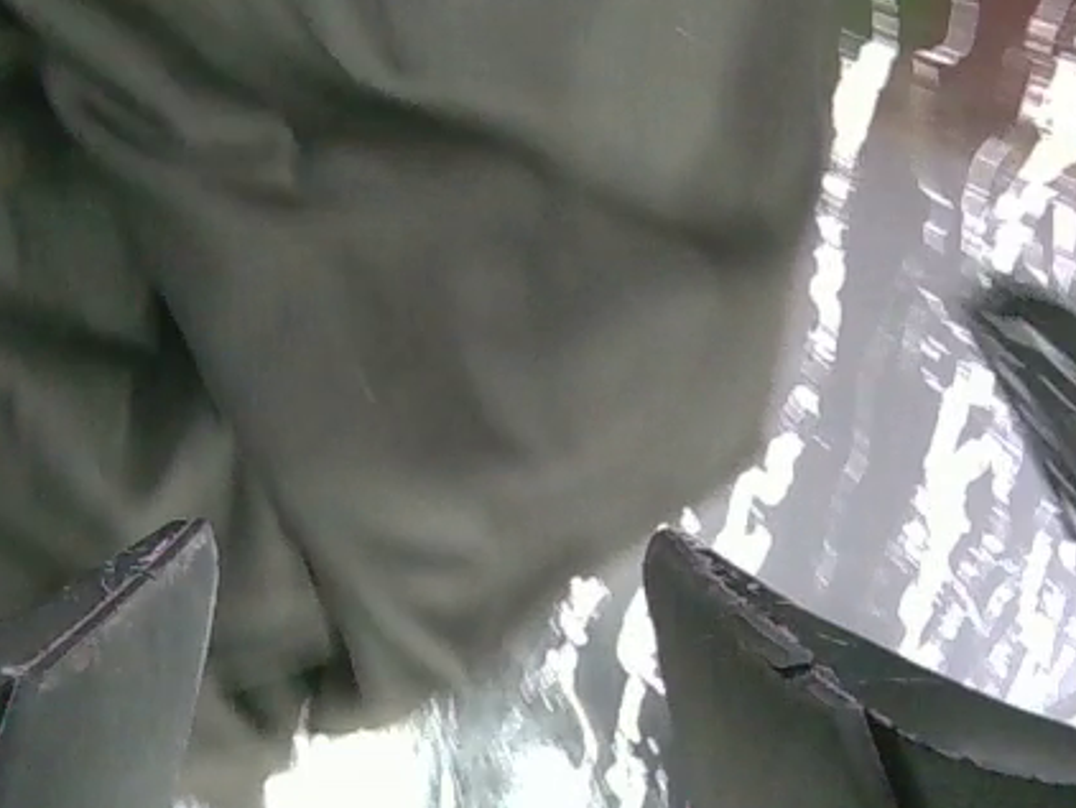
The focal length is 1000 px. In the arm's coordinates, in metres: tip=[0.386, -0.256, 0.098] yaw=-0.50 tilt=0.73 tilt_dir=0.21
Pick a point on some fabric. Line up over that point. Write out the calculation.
Fabric: pixel (319, 177)
Going straight down, the gripper lands at: (233, 395)
Gap right in the image ≈ 0.024 m
Gap up in the image ≈ 0.042 m
Image right, in the arm's axes = (cos(yaw), sin(yaw)) = (cos(-0.50), sin(-0.50)) = (0.878, -0.479)
Image up, in the arm's axes = (-sin(yaw), cos(yaw)) = (0.479, 0.878)
Move = gap right · image right + gap up · image up = 0.024 · (0.878, -0.479) + 0.042 · (0.479, 0.878) = (0.041, 0.025) m
Goal = tip + move = (0.386, -0.256) + (0.041, 0.025) = (0.427, -0.231) m
Length of the move = √(0.041² + 0.025²) = 0.048 m
Lined up before moving (within 0.02 m)? 0.048 ≥ 0.02, so no
